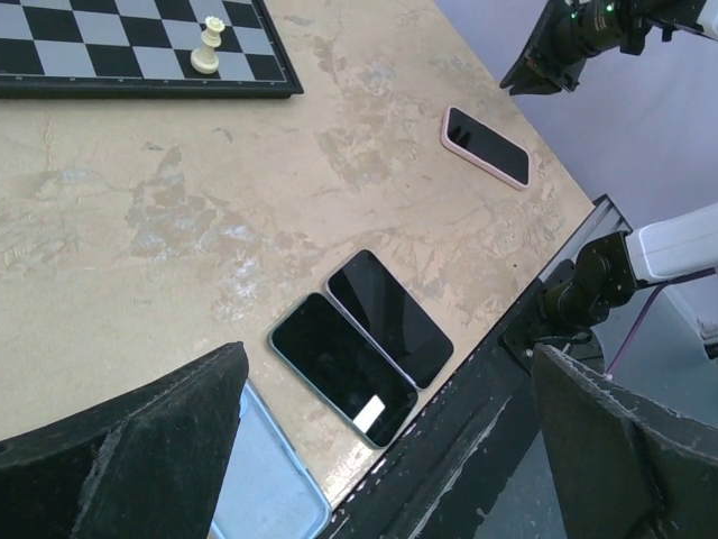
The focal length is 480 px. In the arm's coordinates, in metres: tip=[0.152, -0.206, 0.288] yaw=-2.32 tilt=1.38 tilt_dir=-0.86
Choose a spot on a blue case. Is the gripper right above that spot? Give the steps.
Blue case: at (273, 505)
Where the gripper would land: (217, 462)
Offset right in the picture ≈ 0.045 m
Offset up in the picture ≈ -0.029 m
Picture right, in the arm's axes = (cos(yaw), sin(yaw)) = (cos(-2.32), sin(-2.32)) = (-0.681, -0.732)
Picture up, in the arm's axes = (-sin(yaw), cos(yaw)) = (0.732, -0.681)
Move = offset right × picture right + offset up × picture up = 0.045 × (-0.681, -0.732) + (-0.029) × (0.732, -0.681) = (-0.052, -0.013) m
Target = tip + move = (0.152, -0.206) + (-0.052, -0.013) = (0.100, -0.219) m
Distance to move = √((-0.052)² + (-0.013)²) = 0.054 m
Lined up (within 0.02 m)? 0.054 ≥ 0.02, so no
